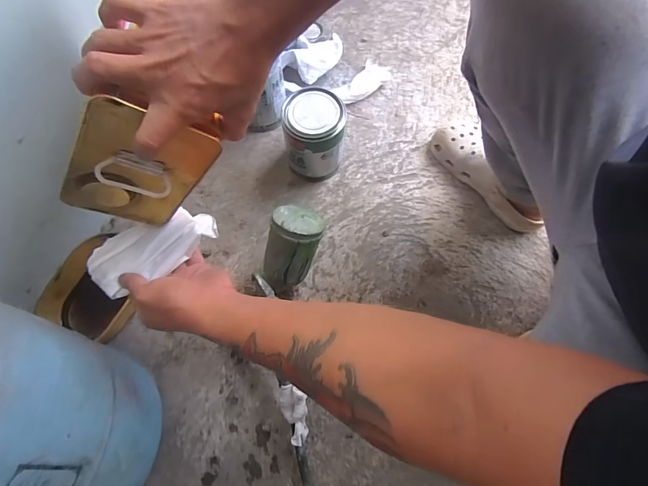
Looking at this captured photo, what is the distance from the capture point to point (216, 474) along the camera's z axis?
0.547 metres

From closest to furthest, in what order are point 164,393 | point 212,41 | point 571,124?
1. point 212,41
2. point 571,124
3. point 164,393

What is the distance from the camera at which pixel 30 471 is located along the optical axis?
12.11 inches

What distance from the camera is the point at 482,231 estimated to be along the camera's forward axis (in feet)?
2.202

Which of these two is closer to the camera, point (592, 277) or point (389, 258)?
point (592, 277)

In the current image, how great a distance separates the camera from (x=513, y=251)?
660 millimetres

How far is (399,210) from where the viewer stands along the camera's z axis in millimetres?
682

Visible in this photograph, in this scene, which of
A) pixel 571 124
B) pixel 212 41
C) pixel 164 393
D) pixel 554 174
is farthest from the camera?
pixel 164 393

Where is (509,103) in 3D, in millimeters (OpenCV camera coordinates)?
(192, -144, 382)

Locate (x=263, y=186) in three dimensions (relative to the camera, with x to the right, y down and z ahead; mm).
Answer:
(-114, -107, 695)

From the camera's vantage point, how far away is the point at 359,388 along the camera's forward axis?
238mm

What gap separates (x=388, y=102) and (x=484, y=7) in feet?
1.405

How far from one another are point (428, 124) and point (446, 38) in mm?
240

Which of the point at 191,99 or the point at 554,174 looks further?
the point at 554,174

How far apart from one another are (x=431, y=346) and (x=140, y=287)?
0.274m

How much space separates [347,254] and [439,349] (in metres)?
0.430

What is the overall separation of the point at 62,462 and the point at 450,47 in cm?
94.8

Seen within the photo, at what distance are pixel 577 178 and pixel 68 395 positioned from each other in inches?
21.33

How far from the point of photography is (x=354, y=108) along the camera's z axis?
756mm

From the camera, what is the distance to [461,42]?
2.689ft

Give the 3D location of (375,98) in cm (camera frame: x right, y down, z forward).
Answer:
(10.7, -30.1, 76.4)

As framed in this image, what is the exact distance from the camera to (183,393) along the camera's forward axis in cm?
57.8

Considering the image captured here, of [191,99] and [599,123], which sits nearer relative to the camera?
[191,99]
